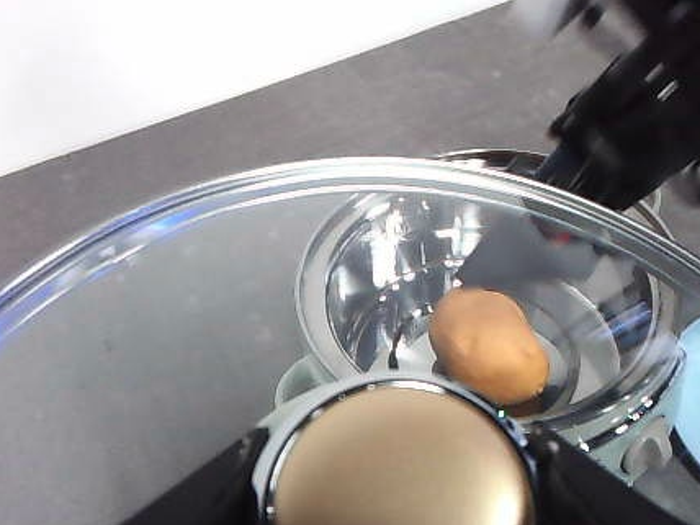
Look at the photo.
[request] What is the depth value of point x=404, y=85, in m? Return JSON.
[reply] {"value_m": 0.842}
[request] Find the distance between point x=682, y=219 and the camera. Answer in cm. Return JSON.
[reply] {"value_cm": 65.3}
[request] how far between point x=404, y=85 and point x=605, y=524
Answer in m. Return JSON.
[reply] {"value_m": 0.787}
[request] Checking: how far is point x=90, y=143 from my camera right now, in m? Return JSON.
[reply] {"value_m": 0.843}
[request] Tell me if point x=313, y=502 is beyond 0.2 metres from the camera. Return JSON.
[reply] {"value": false}
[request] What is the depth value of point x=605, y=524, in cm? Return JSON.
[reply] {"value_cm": 9.0}
